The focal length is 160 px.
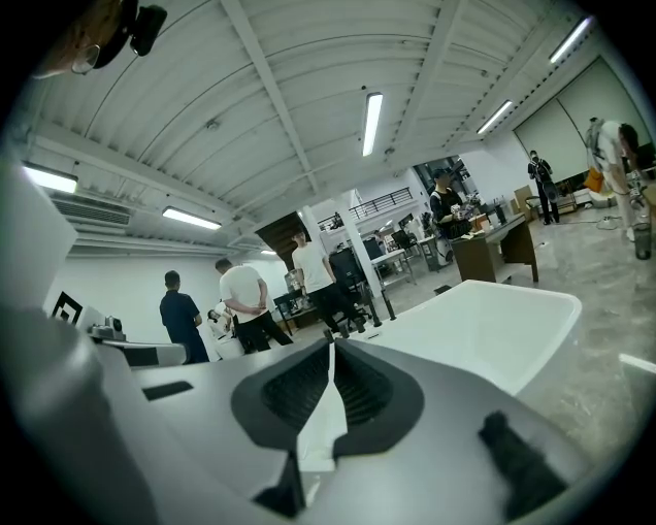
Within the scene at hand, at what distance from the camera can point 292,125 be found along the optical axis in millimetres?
1497

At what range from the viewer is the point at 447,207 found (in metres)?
1.472

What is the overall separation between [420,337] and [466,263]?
116.1cm

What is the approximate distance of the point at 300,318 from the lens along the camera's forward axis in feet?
11.641

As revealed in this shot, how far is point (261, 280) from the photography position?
2.002 meters

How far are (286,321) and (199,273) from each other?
7.989 ft

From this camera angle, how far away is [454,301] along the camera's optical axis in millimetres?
724

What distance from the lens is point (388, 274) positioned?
3.660 m

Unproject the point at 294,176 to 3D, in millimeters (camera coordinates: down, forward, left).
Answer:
(-1688, 2823, 668)

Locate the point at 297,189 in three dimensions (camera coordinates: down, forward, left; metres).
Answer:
(-1.642, 3.282, 0.688)

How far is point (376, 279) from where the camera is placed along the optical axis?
3.329 meters

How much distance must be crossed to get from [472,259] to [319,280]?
5.882 feet

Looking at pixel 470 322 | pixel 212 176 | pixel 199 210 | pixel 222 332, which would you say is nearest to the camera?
pixel 470 322

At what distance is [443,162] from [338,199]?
488.6 centimetres

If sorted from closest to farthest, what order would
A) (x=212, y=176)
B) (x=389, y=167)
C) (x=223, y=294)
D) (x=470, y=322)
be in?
(x=470, y=322), (x=223, y=294), (x=212, y=176), (x=389, y=167)

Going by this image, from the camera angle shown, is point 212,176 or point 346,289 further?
point 346,289

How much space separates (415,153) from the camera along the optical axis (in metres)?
3.178

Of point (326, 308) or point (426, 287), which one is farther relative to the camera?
point (426, 287)

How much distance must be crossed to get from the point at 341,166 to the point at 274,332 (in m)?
3.337

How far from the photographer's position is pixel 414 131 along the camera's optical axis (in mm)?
2343

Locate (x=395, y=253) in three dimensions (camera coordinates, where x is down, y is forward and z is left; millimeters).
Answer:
(-195, 3091, -1411)

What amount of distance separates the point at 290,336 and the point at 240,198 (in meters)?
2.995

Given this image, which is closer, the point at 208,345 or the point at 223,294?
the point at 223,294
